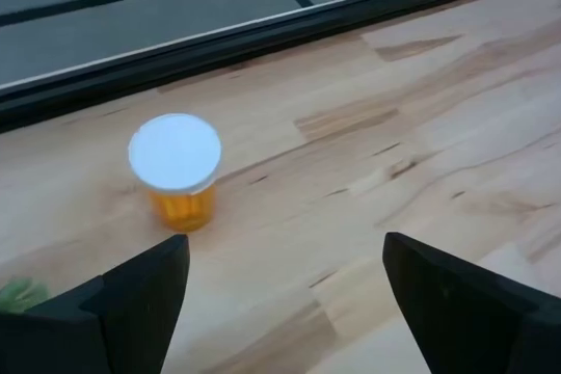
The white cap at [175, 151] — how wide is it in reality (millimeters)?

44 millimeters

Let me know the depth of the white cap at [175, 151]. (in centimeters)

16.6 centimeters

